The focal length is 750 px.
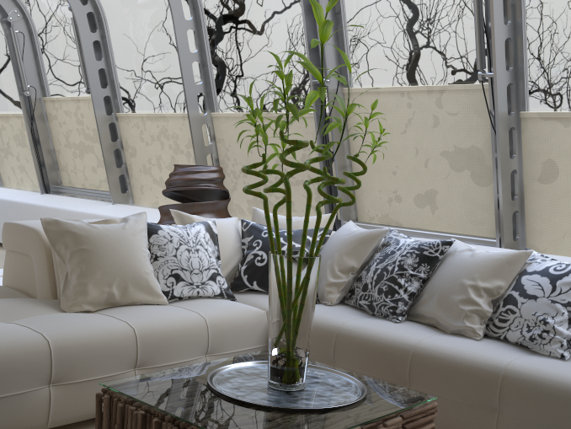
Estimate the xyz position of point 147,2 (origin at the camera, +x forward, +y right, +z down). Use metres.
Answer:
(7.35, -1.36, -2.10)

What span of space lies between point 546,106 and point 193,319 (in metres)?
2.82

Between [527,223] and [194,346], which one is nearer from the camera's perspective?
[194,346]

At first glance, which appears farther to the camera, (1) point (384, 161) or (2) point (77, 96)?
(2) point (77, 96)

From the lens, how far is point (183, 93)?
743 cm

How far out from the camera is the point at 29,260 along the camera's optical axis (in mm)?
4198

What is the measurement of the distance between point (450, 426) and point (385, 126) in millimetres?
2912

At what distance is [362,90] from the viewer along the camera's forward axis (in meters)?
5.88

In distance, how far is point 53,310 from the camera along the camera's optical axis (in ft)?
12.2

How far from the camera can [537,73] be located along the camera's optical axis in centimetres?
502

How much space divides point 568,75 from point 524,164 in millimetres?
658

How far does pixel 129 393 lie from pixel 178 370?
1.18 feet

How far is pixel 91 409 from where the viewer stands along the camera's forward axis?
3.35 m

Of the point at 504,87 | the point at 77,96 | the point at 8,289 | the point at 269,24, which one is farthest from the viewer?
the point at 77,96

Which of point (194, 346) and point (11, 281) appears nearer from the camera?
point (194, 346)

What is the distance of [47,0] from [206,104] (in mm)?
2667

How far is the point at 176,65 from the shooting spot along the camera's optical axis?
737 cm

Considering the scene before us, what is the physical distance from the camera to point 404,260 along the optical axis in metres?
4.11

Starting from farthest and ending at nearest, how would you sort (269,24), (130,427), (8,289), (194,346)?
1. (269,24)
2. (8,289)
3. (194,346)
4. (130,427)

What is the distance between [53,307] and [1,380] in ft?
2.67

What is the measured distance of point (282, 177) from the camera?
9.64ft

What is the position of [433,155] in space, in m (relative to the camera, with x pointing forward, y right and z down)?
(5.65, 1.10, -0.44)

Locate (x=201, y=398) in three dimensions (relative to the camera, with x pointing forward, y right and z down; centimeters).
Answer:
(267, -30, 66)
